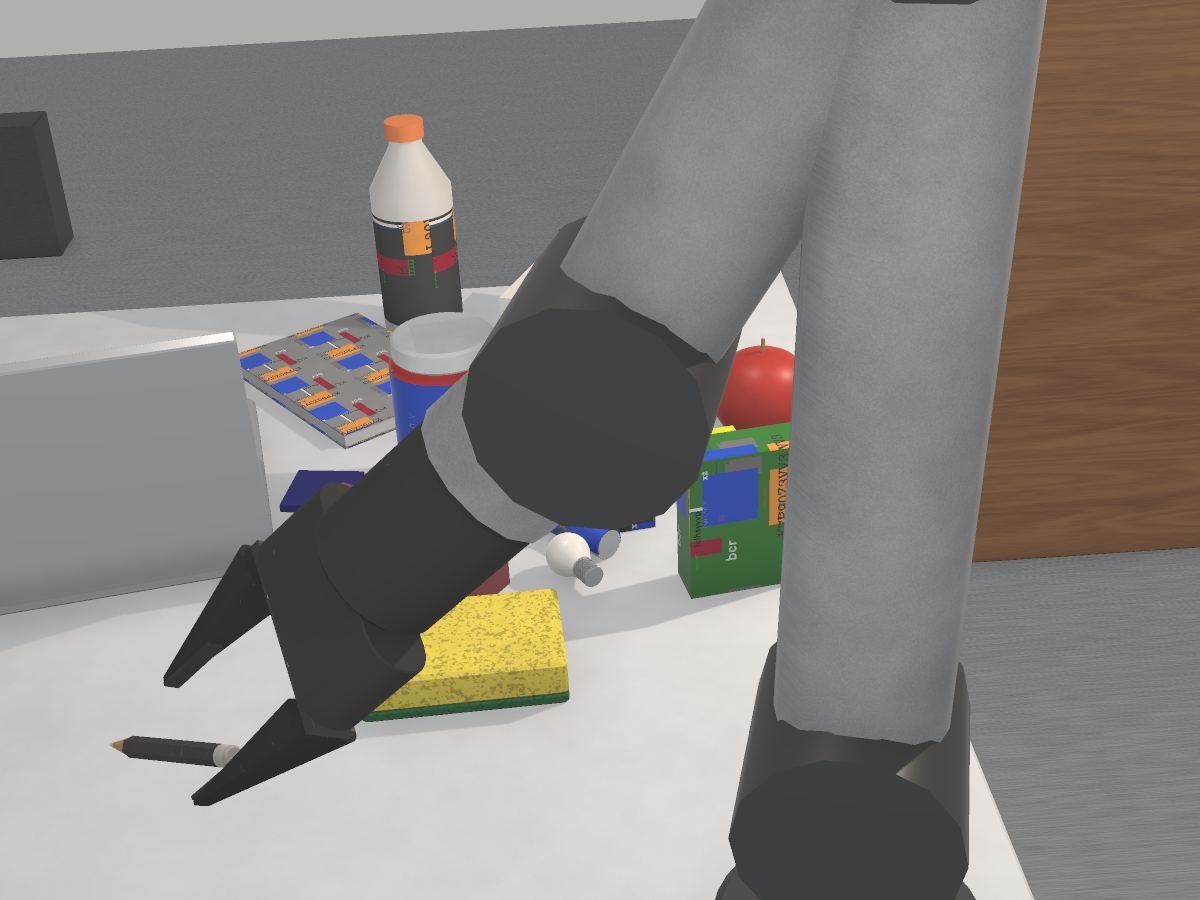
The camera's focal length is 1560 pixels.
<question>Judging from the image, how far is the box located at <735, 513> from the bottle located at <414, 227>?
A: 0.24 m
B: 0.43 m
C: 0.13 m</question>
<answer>B: 0.43 m</answer>
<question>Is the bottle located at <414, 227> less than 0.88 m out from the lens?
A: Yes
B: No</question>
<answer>B: No</answer>
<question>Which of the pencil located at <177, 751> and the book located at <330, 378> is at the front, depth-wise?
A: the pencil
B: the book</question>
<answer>A: the pencil</answer>
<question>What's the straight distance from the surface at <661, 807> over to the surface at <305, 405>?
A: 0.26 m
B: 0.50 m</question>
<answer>B: 0.50 m</answer>
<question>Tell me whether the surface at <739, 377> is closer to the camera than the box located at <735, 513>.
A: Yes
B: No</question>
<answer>B: No</answer>
